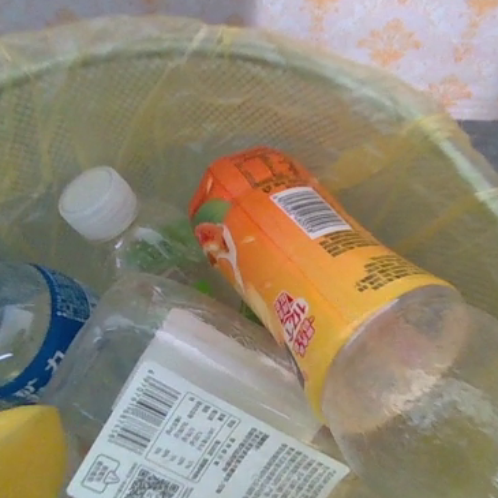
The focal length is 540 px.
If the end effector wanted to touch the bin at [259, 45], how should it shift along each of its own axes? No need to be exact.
Left: 1 cm / up: 5 cm / forward: 16 cm
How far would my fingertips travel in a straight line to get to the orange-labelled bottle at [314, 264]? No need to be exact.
About 9 cm
